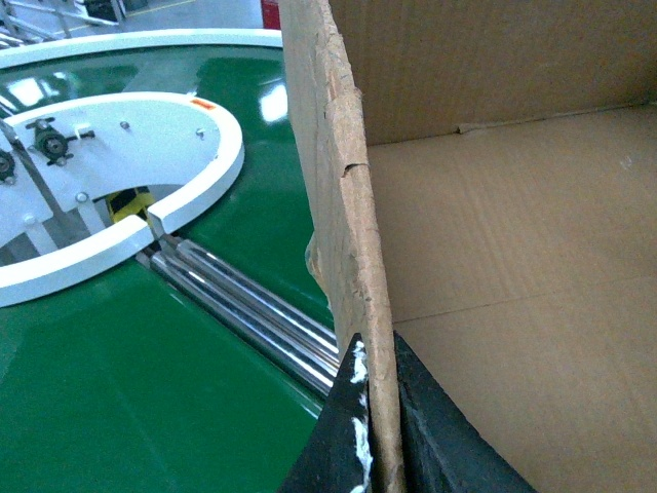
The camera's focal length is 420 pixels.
Between the spot at pixel column 611, row 321 and the spot at pixel column 270, row 408, the one lying at greater depth is the spot at pixel column 270, row 408.
The z-distance from the camera to the spot at pixel column 81, row 259 is 20.7 inches.
Between the spot at pixel column 14, row 432 and the spot at pixel column 595, row 232, the one lying at greater depth is the spot at pixel column 14, row 432.
